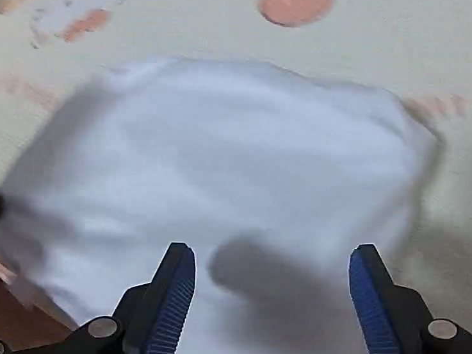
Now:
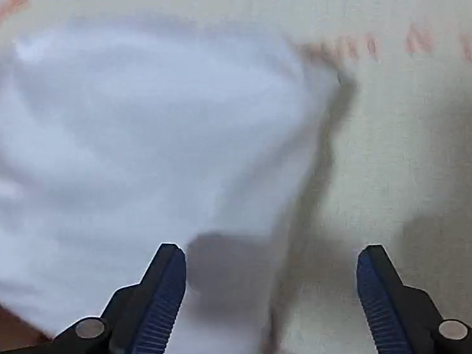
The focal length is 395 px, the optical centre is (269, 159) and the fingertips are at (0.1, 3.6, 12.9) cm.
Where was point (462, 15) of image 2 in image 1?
out of view
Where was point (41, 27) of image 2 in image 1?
[135, 59]
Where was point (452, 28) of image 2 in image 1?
out of view
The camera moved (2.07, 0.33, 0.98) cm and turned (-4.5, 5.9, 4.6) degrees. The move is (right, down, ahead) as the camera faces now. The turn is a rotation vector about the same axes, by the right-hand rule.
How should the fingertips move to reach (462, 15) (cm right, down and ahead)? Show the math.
Same point in image 1: out of view, so can't triangulate
Estimated depth ≈ 14.8 cm
Right of the camera ≈ 8.3 cm
Down from the camera ≈ -6.2 cm
From the fingertips = (right, down, depth) - fingertips = (8.3, -6.2, 14.8) - (0.1, 3.6, 12.9) = (8.2, -9.8, 1.9) cm
Would closing now pinch that exact spot? no
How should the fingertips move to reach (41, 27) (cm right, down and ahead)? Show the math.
Same point in image 1: (135, 59)
Lens distortion: too large to triangulate
Estimated depth ≈ 20.8 cm
Right of the camera ≈ -14.3 cm
Down from the camera ≈ -8.2 cm
From the fingertips = (right, down, depth) - fingertips = (-14.3, -8.2, 20.8) - (0.1, 3.6, 12.9) = (-14.4, -11.8, 7.9) cm
Would closing now pinch that exact spot? no
